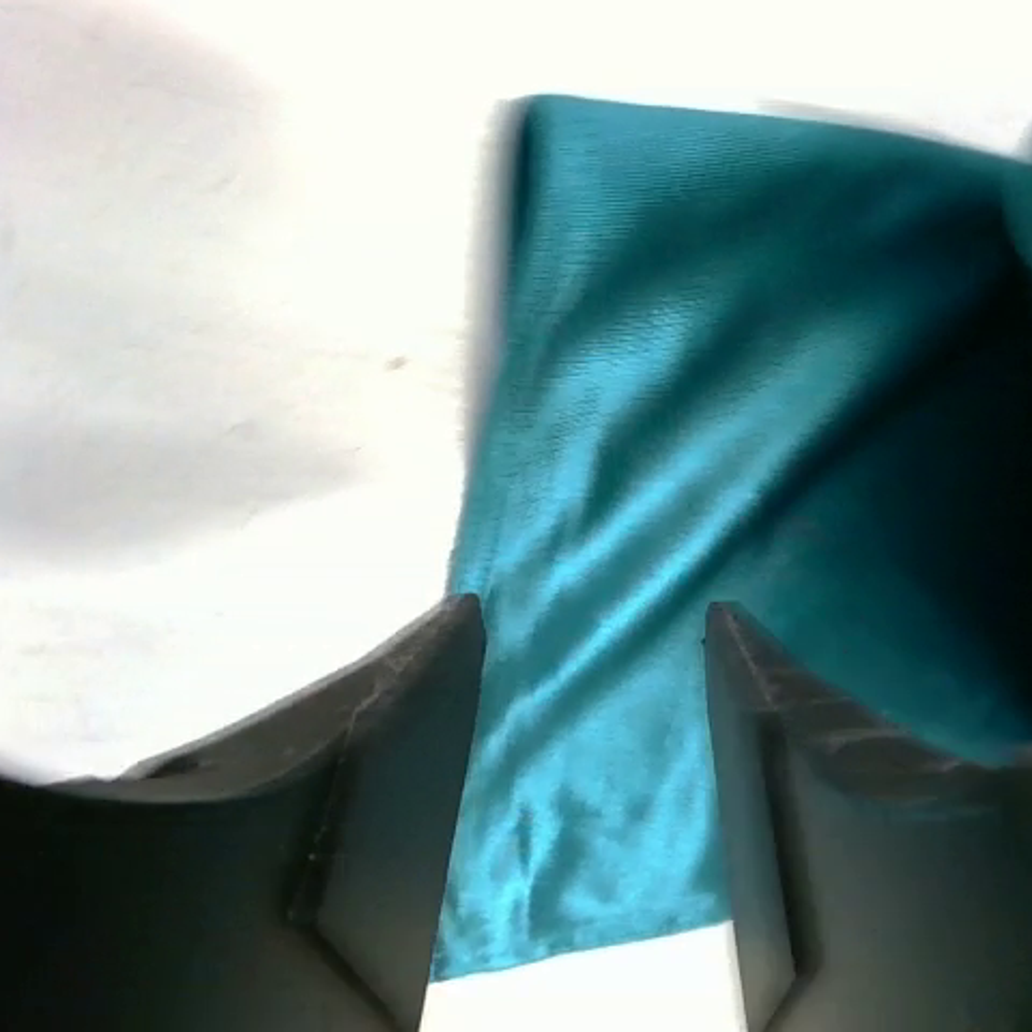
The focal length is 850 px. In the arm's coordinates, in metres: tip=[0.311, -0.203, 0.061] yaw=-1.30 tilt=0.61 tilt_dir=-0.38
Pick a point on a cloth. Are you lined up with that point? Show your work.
Cloth: at (968, 413)
Spot straight below the gripper: (519, 527)
Offset right in the picture ≈ 0.114 m
Offset up in the picture ≈ 0.016 m
Picture right, in the arm's axes = (cos(yaw), sin(yaw)) = (cos(-1.30), sin(-1.30)) = (0.267, -0.964)
Picture up, in the arm's axes = (-sin(yaw), cos(yaw)) = (0.964, 0.267)
Move = offset right × picture right + offset up × picture up = 0.114 × (0.267, -0.964) + 0.016 × (0.964, 0.267) = (0.046, -0.106) m
Target = tip + move = (0.311, -0.203) + (0.046, -0.106) = (0.357, -0.309) m
Distance to move = √(0.046² + (-0.106)²) = 0.116 m
Lined up (within 0.02 m)? 0.116 ≥ 0.02, so no
